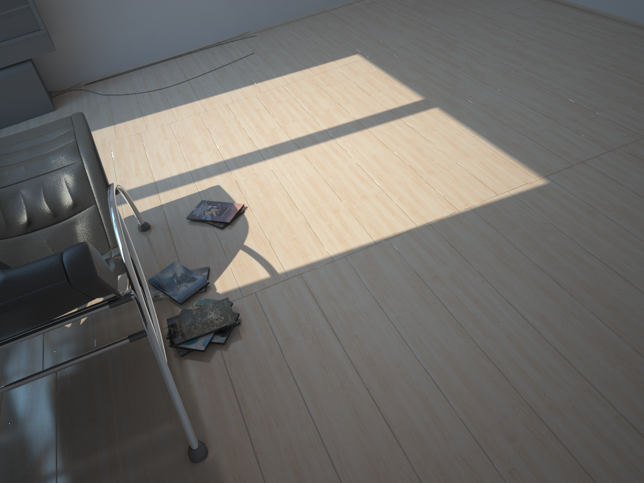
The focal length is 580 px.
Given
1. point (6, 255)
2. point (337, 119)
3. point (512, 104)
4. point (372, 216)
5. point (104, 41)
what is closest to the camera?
point (6, 255)

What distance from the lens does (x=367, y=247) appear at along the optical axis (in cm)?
303

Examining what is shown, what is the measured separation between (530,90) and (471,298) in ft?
6.97

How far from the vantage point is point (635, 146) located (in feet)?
10.8

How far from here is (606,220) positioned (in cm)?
286

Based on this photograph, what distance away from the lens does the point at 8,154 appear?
10.2ft

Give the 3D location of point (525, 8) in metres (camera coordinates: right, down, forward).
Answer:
(1.89, -2.16, 5.33)

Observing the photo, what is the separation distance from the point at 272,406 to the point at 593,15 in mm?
4457

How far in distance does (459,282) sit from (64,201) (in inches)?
77.0

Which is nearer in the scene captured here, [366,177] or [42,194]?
[42,194]

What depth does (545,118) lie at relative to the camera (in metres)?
3.72

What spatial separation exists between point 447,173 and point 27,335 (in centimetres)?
237

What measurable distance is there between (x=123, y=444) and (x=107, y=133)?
3155 millimetres

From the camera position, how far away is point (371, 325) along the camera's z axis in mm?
2592

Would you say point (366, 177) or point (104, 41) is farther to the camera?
point (104, 41)

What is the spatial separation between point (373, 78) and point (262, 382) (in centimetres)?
304

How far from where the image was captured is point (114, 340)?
9.26ft

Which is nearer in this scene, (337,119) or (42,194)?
(42,194)

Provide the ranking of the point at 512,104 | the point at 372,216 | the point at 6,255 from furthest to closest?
the point at 512,104
the point at 372,216
the point at 6,255

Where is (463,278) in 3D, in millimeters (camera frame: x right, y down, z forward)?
(670, 175, 2720)

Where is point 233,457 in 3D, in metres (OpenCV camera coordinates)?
(-0.34, 0.82, 2.19)

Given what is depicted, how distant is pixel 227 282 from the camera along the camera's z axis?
301cm

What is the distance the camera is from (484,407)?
217cm
